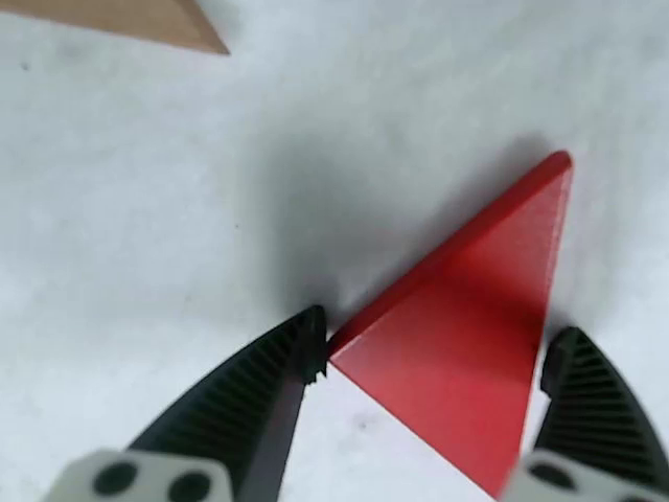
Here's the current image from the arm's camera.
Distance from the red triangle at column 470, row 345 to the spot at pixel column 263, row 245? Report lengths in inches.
Going straight from the spot at pixel column 263, row 245 to the red triangle at column 470, row 345 covers 2.5 inches.
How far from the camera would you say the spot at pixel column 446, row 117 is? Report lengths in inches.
The spot at pixel column 446, row 117 appears at a camera distance of 4.5 inches.
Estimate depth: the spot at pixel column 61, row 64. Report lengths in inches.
The spot at pixel column 61, row 64 lies at roughly 4.5 inches from the camera.
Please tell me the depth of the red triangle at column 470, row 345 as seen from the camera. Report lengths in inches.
Along the camera's viewing axis, the red triangle at column 470, row 345 is 5.1 inches out.
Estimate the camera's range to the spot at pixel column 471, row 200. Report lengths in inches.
The distance between the lens and the spot at pixel column 471, row 200 is 4.8 inches.
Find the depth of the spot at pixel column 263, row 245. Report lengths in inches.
Seen from the camera, the spot at pixel column 263, row 245 lies at a depth of 5.1 inches.
